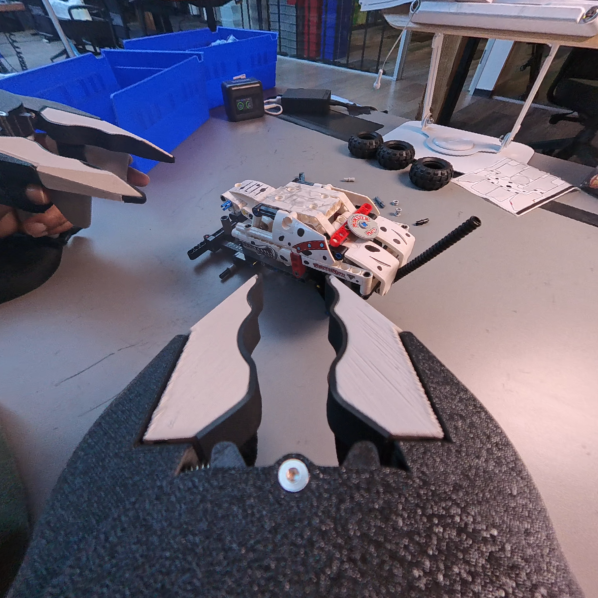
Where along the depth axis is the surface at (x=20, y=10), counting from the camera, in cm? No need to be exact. Approximately 180 cm.
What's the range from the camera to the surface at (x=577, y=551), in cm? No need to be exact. 14 cm, roughly.
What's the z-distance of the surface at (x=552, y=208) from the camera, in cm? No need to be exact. Roughly 35 cm.
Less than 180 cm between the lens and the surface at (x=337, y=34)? No.
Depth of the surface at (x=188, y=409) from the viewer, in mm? It's about 67 mm away.
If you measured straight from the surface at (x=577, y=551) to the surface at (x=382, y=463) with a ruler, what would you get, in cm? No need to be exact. roughly 17 cm
